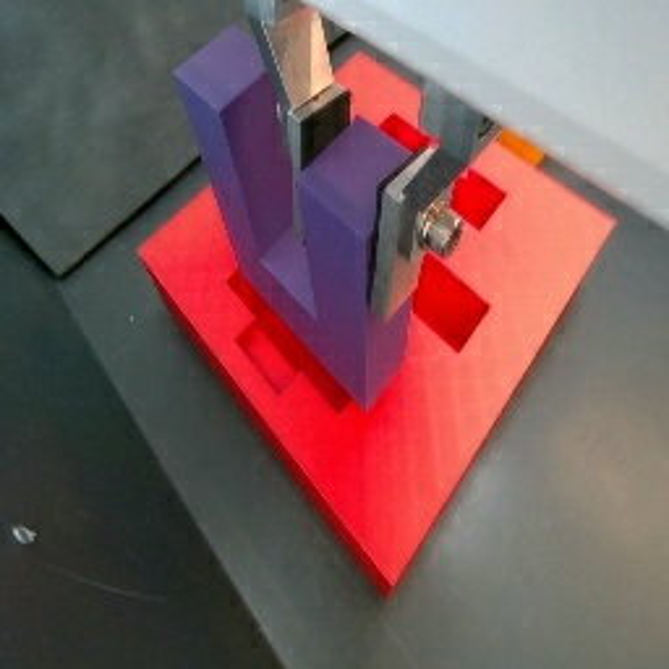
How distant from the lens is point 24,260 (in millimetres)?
327

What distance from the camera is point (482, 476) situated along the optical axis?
0.853 ft

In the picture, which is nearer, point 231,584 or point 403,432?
point 403,432

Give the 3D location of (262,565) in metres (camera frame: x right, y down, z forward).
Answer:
(-0.039, 0.104, 0.247)

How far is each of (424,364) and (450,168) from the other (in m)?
0.133

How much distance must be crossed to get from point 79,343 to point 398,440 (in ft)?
0.802

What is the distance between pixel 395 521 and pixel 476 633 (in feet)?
0.256

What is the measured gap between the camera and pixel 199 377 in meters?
0.302

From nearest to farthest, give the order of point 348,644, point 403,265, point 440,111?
1. point 440,111
2. point 403,265
3. point 348,644

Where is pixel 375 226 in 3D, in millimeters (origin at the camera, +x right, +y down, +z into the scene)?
(14, -25, 123)

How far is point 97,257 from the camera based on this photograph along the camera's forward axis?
0.357m

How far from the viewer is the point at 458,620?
0.229 metres

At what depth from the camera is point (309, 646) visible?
0.228m

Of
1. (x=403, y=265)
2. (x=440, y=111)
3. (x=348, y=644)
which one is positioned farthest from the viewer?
(x=348, y=644)

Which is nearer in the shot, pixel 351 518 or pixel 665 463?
pixel 351 518

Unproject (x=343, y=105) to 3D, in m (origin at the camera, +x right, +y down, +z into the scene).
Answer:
(0.006, -0.058, 0.137)

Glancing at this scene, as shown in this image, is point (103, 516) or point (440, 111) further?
point (103, 516)

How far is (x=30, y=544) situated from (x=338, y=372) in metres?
0.136

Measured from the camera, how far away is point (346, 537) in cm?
22.0

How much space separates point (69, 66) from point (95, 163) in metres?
0.059

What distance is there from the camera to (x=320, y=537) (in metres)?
0.252

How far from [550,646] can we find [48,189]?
16.92 inches

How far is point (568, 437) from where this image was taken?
10.48 inches
